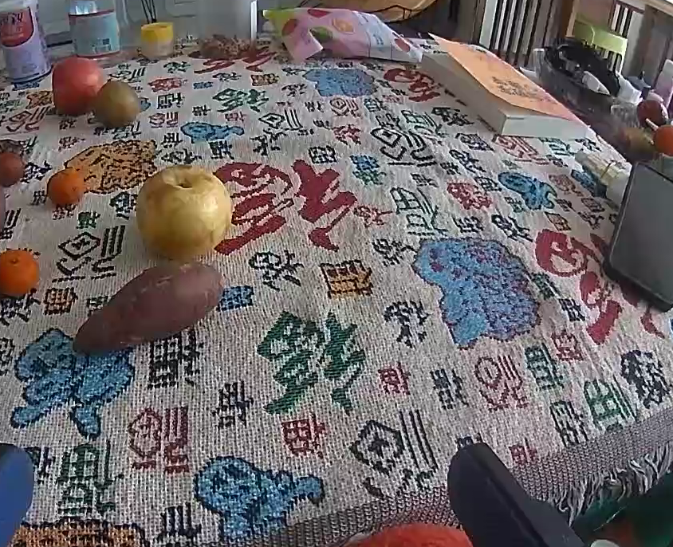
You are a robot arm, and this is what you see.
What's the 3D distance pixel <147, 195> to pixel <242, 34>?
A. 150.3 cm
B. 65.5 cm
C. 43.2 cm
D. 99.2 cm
C. 43.2 cm
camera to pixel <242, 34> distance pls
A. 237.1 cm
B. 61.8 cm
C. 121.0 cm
B. 61.8 cm
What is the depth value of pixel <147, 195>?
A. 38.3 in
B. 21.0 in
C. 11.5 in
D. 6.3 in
C. 11.5 in
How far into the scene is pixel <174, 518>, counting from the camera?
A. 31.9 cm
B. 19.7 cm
B. 19.7 cm
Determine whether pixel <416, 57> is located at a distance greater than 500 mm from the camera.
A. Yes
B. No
A. Yes
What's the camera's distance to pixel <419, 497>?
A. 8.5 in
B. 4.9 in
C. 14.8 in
A. 8.5 in
